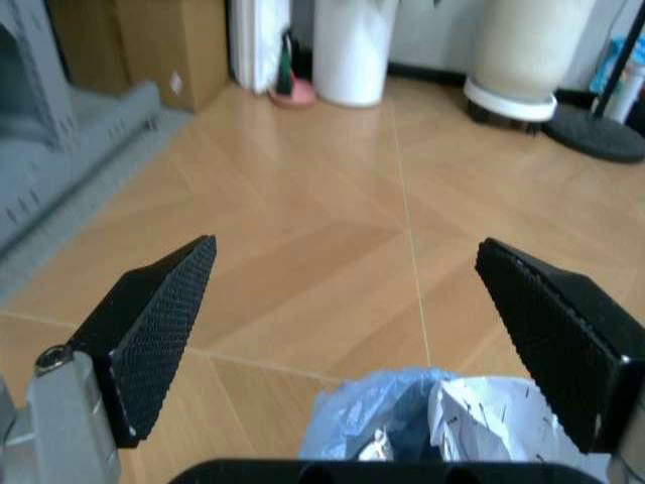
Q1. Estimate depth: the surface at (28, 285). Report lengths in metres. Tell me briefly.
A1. Somewhere near 0.68 m.

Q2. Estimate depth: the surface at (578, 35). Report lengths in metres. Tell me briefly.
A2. Somewhere near 1.29 m.

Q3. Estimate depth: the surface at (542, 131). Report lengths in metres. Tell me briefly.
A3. Somewhere near 1.51 m.

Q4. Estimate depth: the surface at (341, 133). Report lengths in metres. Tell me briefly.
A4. Somewhere near 1.30 m.

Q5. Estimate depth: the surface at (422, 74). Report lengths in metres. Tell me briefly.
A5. Somewhere near 1.90 m.

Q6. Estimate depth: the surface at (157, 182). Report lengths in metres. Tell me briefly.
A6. Somewhere near 0.97 m.

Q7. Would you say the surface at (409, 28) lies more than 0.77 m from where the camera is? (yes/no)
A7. yes

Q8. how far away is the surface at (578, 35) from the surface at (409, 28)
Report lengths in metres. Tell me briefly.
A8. My estimate is 0.79 m.

